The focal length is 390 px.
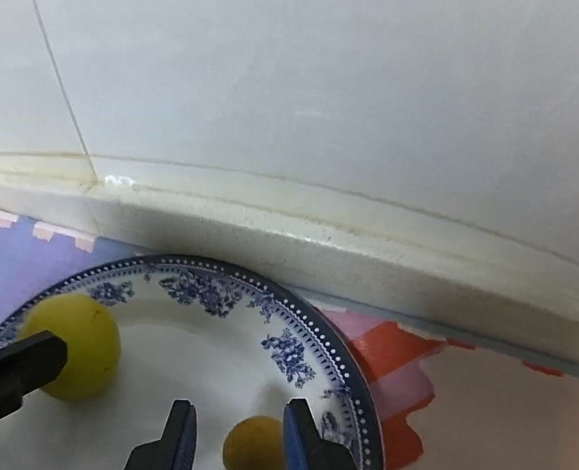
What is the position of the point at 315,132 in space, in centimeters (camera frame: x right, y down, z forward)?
(1.1, -4.2, 15.8)

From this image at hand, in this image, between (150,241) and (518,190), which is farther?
(150,241)

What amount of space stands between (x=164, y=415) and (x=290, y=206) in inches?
4.44

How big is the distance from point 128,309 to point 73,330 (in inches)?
2.02

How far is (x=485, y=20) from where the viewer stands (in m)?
0.104

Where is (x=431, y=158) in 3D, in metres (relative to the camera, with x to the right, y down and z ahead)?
(0.056, -0.031, 0.148)

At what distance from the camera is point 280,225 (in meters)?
0.186

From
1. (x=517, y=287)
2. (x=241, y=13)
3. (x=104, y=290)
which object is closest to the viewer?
(x=241, y=13)

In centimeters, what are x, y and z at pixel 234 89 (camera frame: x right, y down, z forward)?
(-2.1, -6.1, 15.6)

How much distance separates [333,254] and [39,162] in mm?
202

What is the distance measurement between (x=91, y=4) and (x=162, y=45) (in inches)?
1.66

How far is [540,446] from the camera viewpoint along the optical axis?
0.453 ft

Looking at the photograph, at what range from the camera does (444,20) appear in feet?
0.360

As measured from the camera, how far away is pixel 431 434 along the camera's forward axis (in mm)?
150

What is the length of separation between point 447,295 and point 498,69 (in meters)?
0.101

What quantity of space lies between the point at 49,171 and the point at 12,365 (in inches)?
6.28

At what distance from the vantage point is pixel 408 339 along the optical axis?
7.03 inches

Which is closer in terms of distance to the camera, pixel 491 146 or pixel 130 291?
pixel 491 146

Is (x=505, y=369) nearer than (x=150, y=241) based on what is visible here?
Yes

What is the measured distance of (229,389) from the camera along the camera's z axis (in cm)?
16.4

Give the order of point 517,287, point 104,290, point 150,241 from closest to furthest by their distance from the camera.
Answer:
point 517,287 → point 104,290 → point 150,241

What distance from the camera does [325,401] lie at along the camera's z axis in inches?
6.02

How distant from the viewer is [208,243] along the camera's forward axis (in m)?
0.204
